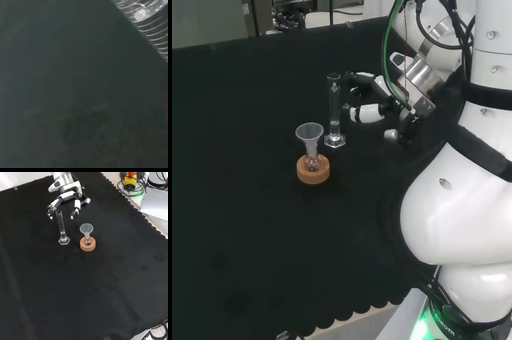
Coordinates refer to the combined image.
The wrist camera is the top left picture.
distance camera to the point at x=4, y=30: 62.9 cm.
the point at x=30, y=9 compared to the point at x=23, y=148, nearer: The point at x=23, y=148.
the point at x=65, y=117 camera distance: 32.5 cm.
distance from camera to the point at x=122, y=44: 34.1 cm.
the point at x=152, y=4 depth (from camera): 19.2 cm.
